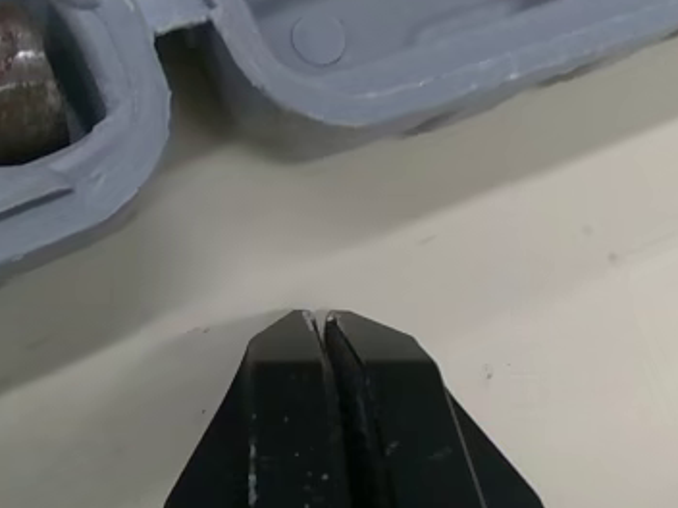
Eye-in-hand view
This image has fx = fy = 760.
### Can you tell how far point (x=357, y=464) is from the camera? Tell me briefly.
It's about 7 centimeters away.

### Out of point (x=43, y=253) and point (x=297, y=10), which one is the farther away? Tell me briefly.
Point (x=297, y=10) is farther.

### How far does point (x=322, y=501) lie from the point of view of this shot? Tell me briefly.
It's roughly 6 centimeters from the lens.

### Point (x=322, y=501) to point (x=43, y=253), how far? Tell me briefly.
Approximately 4 centimeters.

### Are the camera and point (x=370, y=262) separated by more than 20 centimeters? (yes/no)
no

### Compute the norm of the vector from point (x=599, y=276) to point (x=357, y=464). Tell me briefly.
That's roughly 6 centimeters.

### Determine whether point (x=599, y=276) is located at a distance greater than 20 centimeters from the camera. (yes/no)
no

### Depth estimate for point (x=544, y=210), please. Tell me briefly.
Roughly 11 centimeters from the viewpoint.

